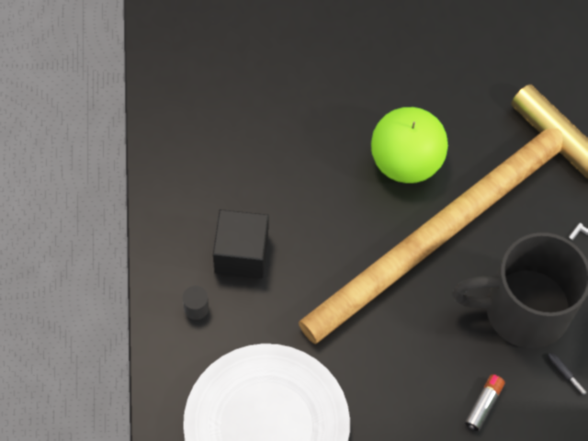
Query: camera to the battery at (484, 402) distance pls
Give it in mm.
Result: 1131 mm
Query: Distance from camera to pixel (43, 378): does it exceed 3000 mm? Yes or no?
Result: no
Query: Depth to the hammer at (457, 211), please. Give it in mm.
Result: 1196 mm
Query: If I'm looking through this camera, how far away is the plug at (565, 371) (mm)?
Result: 1152 mm
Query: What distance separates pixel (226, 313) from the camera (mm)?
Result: 1176 mm
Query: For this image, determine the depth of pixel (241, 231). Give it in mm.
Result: 1162 mm
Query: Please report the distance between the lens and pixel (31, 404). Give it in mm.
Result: 1867 mm
